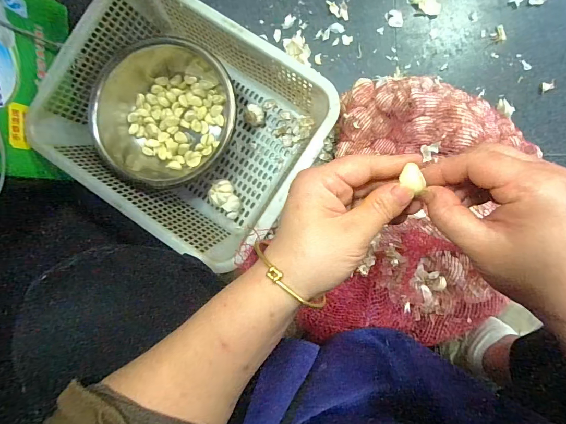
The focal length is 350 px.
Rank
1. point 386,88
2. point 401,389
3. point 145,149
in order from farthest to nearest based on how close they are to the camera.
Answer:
1. point 145,149
2. point 386,88
3. point 401,389

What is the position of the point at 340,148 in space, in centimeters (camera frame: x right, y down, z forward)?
(10.5, -11.6, 61.9)

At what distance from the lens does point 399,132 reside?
1.883ft

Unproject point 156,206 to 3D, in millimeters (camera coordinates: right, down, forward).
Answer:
(-231, -12, 669)

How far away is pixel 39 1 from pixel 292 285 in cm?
81.9

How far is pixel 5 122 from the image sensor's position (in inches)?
24.81

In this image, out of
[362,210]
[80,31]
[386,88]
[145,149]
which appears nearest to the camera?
[362,210]

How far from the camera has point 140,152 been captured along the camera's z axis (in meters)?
0.751

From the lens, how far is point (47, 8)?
720mm

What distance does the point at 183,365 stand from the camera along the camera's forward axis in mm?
242

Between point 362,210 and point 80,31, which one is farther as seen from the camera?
point 80,31

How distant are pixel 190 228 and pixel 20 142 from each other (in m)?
0.333

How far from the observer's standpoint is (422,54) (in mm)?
651

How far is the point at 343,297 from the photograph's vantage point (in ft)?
1.926

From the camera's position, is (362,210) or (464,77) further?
(464,77)

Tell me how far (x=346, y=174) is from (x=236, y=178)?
511 mm

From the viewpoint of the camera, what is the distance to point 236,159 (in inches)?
28.46

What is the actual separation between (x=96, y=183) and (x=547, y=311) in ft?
2.144

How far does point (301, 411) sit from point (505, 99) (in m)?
0.632

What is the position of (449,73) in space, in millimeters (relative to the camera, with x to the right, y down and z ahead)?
(328, -273, 647)

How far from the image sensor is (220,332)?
0.242 m

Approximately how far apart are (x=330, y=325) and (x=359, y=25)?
1.867ft

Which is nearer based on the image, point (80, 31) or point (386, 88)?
point (386, 88)
